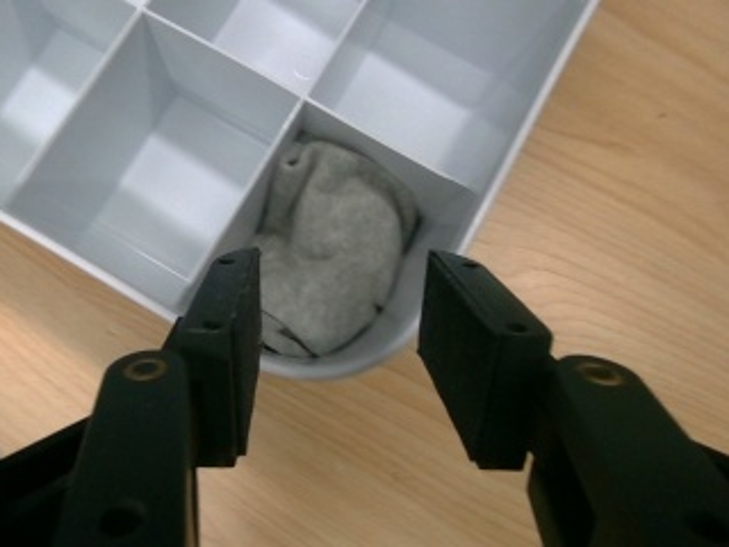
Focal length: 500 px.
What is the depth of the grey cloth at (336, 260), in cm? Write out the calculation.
Physical size ≈ 5.5 cm
Edge pixels: (260, 230), (394, 284)
Size in the image = √((394 − 260)² + (284 − 230)²) = 144 px
Depth = focal length × physical size ÷ size in the image = 500 × 5.5 ÷ 144 = 19.1 cm
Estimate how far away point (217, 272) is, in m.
0.093
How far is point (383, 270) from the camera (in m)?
0.181
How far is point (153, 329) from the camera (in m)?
0.202
